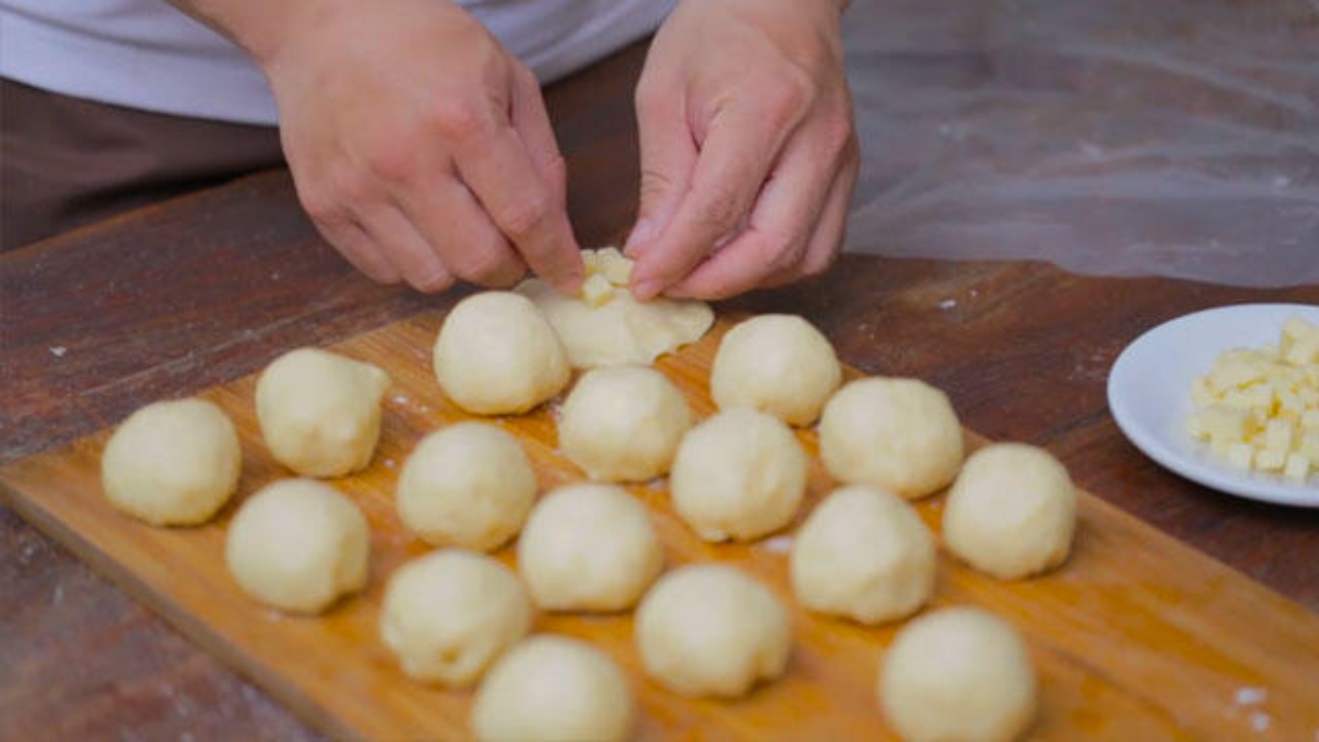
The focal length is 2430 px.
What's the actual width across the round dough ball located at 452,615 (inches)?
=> around 1.8 inches
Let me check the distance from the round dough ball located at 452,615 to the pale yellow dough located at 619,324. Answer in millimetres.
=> around 185 millimetres
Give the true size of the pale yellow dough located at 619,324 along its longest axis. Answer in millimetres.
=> around 70 millimetres
